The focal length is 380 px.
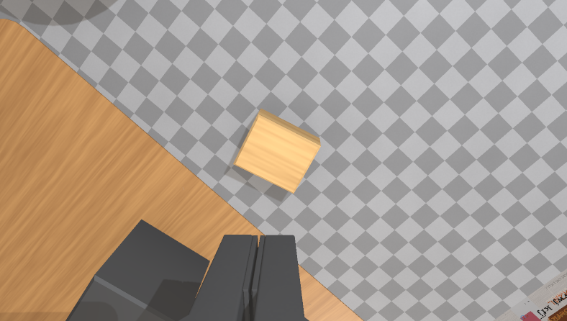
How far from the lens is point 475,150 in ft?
0.69

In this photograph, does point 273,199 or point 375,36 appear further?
point 273,199

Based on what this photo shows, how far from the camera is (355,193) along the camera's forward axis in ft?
0.73

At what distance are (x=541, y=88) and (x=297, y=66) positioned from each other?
128 mm

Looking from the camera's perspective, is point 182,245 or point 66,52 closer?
point 66,52

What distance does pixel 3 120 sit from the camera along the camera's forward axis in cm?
21.9

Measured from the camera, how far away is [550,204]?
8.67 inches

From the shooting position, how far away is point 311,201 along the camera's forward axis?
8.94 inches

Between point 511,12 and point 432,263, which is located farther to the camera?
point 432,263

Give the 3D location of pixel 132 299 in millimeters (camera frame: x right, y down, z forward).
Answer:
(-73, 67, 184)

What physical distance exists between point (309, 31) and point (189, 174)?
0.10m

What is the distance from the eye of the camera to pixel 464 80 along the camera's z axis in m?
0.20

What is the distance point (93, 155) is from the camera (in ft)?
0.73

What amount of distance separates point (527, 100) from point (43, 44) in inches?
10.20

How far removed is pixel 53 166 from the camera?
22.7cm

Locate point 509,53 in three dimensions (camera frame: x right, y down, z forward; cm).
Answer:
(11.5, -5.4, 19.4)

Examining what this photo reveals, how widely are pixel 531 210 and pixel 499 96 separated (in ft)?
0.24
